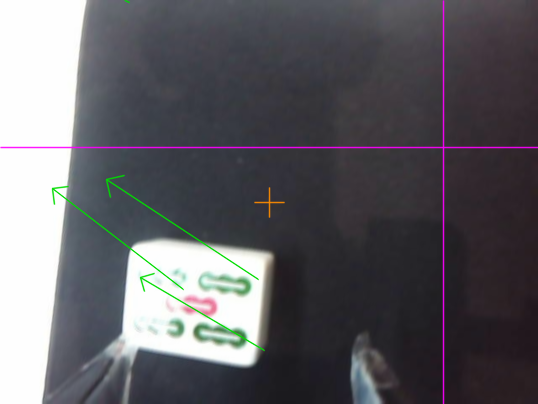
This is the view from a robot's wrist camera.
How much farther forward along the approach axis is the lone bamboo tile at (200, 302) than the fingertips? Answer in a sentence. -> Depth-wise, along the approach, the lone bamboo tile at (200, 302) lies in front of the fingers by 1.1 in.
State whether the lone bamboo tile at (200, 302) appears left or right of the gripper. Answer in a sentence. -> In the photo, the lone bamboo tile at (200, 302) is found to the left of the gripper.
